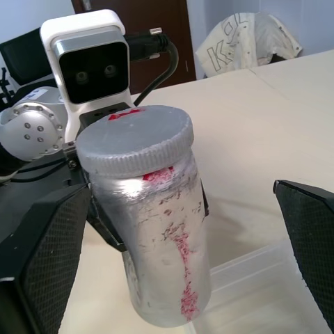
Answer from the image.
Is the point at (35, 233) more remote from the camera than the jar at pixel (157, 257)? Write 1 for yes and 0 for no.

0

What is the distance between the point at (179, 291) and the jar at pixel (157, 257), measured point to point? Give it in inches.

About 1.0 in

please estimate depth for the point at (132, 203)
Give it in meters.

About 0.102 m

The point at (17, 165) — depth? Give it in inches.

About 11.4 in

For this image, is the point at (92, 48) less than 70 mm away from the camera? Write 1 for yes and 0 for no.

0

